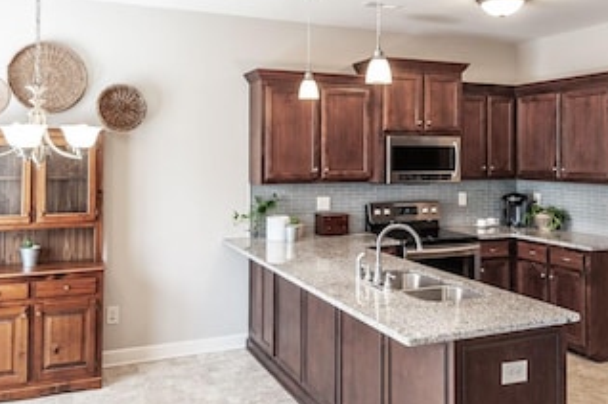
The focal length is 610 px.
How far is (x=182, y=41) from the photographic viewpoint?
15.8ft

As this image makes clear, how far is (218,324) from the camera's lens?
5.10 meters

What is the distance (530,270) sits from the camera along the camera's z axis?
17.1 ft

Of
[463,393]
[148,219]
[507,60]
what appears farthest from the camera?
[507,60]

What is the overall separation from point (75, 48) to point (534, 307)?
3.61 metres

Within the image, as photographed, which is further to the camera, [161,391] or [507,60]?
[507,60]

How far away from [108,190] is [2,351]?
128 cm

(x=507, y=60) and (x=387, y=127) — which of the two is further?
(x=507, y=60)

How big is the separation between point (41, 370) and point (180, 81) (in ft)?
7.48

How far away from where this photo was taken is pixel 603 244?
4.79 meters

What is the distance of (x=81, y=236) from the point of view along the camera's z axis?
4559 mm

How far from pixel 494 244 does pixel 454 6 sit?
202 centimetres

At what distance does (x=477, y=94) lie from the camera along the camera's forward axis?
5645mm

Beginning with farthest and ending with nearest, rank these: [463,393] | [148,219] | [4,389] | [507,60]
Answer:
1. [507,60]
2. [148,219]
3. [4,389]
4. [463,393]

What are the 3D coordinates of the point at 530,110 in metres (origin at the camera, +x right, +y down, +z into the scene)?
(2.12, -0.87, 5.63)

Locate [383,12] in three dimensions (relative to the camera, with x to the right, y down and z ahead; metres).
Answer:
(0.63, -1.51, 4.74)

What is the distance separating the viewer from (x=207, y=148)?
4.94 m

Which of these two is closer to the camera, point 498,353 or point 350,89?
point 498,353

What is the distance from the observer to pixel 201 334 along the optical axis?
5042 mm

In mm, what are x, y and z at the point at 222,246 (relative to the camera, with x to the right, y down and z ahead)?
(-658, 343, 5048)

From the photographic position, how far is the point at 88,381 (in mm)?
4280

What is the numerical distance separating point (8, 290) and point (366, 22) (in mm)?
3372

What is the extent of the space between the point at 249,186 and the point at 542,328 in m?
2.93
